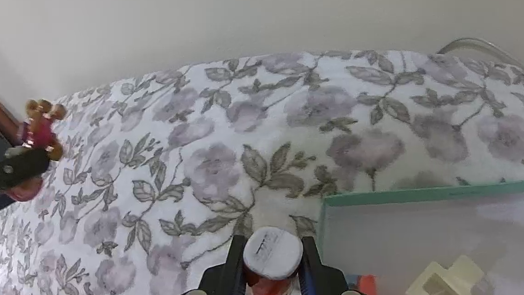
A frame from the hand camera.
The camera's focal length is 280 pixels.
Prompt: Determine whether the white cap at (273, 251) is narrower than 1 cm.
Response: no

Prompt: How much distance separates the camera from the white cap at (273, 251)?
Response: 9.9 cm

